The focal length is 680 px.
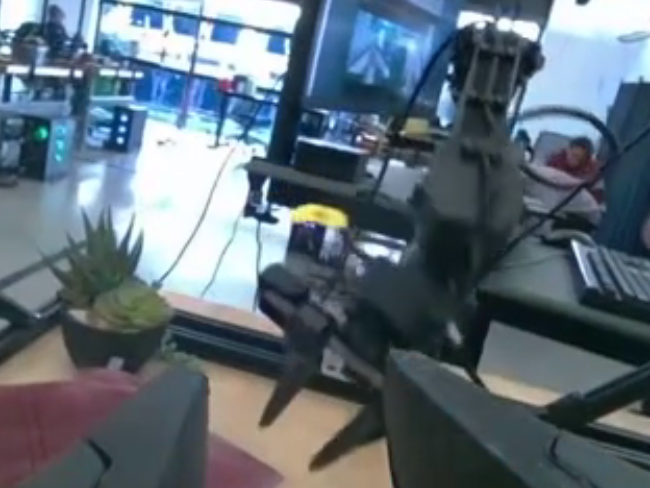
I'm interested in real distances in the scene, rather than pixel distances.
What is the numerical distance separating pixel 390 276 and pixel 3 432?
0.885 feet

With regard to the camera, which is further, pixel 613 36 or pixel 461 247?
pixel 613 36

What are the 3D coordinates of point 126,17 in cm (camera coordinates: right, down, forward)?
(-152.5, -173.1, 501.1)

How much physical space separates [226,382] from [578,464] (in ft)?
2.004

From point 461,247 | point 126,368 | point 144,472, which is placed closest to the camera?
point 144,472

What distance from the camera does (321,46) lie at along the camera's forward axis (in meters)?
1.135

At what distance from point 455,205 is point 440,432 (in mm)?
370

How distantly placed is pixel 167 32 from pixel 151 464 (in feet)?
17.420

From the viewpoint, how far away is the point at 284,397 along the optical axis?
1.503 feet

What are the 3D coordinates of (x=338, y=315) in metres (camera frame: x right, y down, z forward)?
(0.008, 0.049, 0.469)

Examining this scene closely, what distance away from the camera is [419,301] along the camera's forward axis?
444 millimetres

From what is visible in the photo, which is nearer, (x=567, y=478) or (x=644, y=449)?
(x=567, y=478)

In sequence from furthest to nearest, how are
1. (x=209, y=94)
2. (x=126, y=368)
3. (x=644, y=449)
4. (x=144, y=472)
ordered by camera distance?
1. (x=209, y=94)
2. (x=644, y=449)
3. (x=126, y=368)
4. (x=144, y=472)

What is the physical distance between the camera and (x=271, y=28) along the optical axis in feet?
16.160

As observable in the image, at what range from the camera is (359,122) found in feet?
4.441

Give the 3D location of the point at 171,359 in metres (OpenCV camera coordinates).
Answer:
(-0.156, 0.117, 0.668)

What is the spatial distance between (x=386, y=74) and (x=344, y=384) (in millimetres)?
859

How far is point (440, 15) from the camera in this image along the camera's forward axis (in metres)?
1.553

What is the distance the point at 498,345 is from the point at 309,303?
27.86 inches

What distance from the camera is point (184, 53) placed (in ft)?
16.391

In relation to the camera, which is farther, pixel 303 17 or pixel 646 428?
pixel 303 17

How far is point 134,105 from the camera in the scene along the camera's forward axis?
5082 mm

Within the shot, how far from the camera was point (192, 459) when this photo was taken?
85 mm
